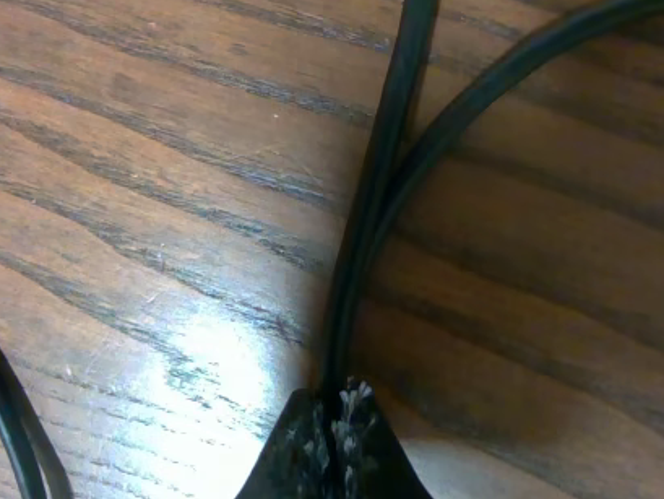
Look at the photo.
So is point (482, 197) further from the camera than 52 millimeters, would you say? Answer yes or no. yes
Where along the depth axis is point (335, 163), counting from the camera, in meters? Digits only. 0.093
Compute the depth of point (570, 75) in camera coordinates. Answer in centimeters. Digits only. 8.5
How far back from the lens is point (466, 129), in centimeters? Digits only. 8.9
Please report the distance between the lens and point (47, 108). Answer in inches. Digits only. 3.9
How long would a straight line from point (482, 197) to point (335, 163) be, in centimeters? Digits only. 2.6
